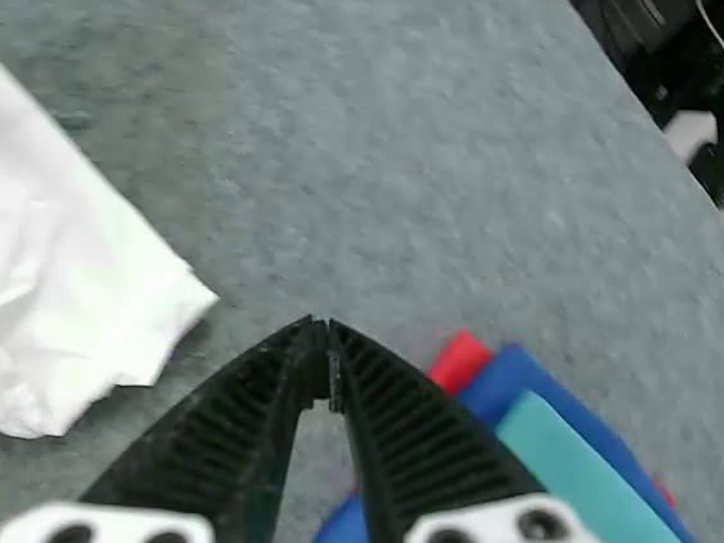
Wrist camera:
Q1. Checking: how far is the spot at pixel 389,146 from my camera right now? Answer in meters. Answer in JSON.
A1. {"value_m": 0.329}

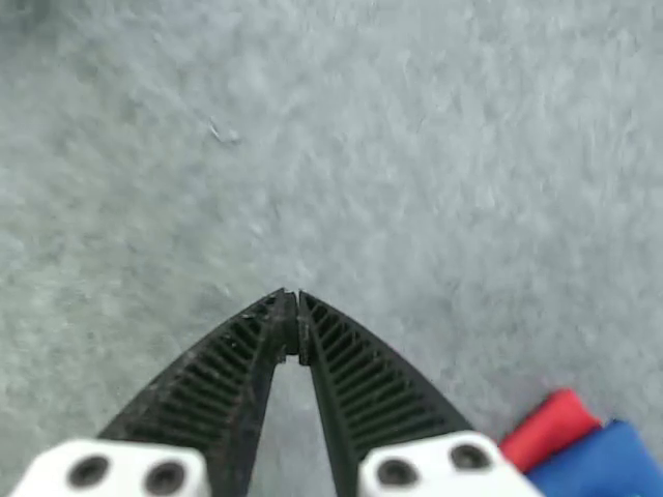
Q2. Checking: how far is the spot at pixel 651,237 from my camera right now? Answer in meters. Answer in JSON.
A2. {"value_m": 0.259}

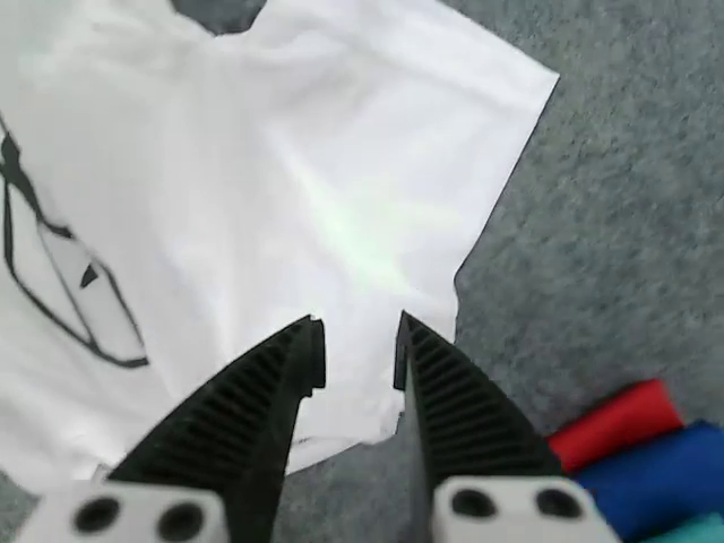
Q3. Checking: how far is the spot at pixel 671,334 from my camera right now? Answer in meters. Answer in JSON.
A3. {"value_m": 0.239}

